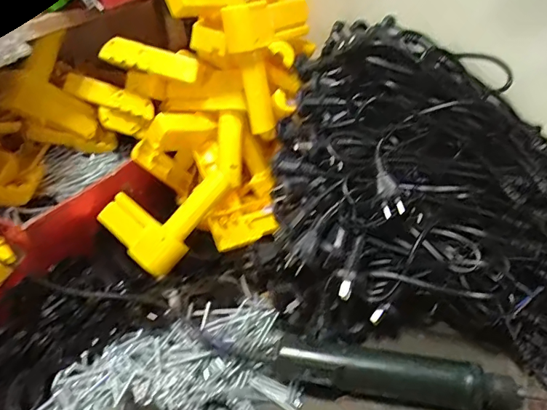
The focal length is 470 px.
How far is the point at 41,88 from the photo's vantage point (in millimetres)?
582

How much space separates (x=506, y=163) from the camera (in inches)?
18.66

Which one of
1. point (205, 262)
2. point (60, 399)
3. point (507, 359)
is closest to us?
point (60, 399)

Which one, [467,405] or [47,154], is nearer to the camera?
[467,405]

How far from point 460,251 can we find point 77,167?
481mm

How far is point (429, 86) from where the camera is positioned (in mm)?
471

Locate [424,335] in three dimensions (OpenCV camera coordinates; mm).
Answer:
(161, 139, 507)

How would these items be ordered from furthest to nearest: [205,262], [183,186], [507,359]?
[183,186], [205,262], [507,359]

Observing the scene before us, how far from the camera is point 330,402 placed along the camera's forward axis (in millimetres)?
442

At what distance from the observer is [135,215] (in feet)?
1.890

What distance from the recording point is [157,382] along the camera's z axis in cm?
42.5

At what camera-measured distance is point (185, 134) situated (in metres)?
0.630

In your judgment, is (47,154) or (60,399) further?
(47,154)

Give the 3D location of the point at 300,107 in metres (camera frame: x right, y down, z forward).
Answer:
(0.029, -0.107, 0.522)

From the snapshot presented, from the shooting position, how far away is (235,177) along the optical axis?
605mm

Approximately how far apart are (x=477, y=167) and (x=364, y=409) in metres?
0.259

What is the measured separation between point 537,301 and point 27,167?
1.990 feet

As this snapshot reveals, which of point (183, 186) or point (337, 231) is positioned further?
point (183, 186)

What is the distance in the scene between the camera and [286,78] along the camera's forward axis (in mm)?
549

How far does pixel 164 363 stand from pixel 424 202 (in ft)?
0.962

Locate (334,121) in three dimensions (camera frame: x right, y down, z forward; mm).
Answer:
(66, -91, 518)

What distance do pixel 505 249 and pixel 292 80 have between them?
0.288 m

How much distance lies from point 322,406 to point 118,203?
0.338m
